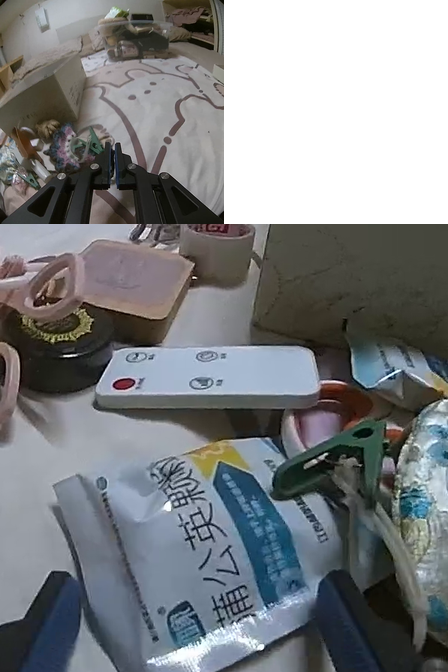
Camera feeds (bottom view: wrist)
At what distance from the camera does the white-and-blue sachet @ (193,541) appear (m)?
about 0.120 m
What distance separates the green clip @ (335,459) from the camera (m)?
about 0.130 m
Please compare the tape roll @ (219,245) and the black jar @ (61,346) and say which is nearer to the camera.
the black jar
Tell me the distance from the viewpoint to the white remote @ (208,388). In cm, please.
about 16.5 cm
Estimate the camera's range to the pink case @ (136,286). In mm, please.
about 216 mm
